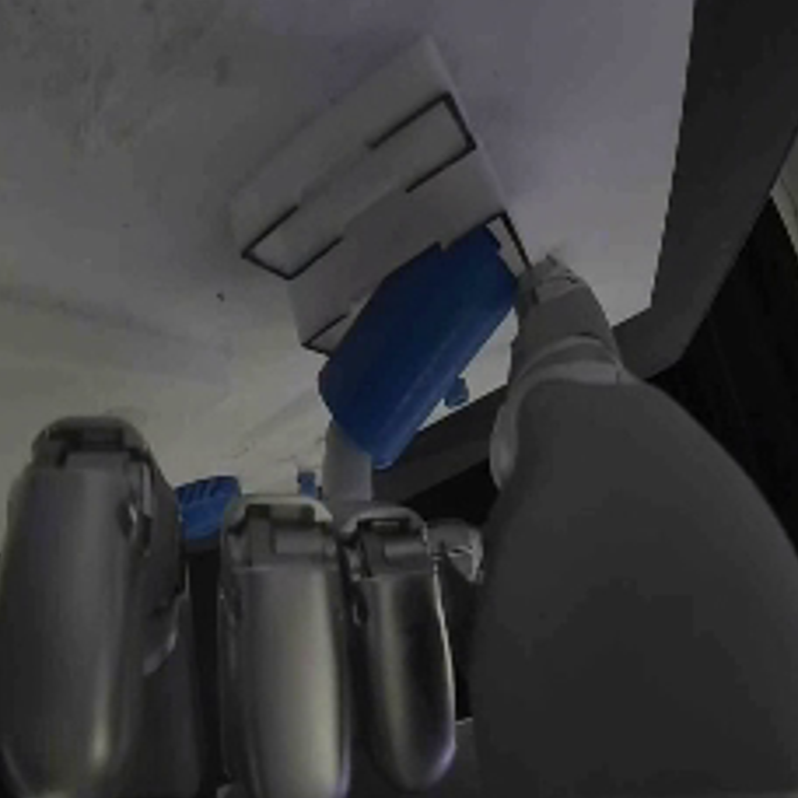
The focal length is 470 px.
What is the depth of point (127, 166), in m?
0.075
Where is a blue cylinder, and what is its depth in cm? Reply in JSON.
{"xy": [432, 316], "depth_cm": 12.0}
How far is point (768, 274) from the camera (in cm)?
119.6
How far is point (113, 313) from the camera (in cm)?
10.7
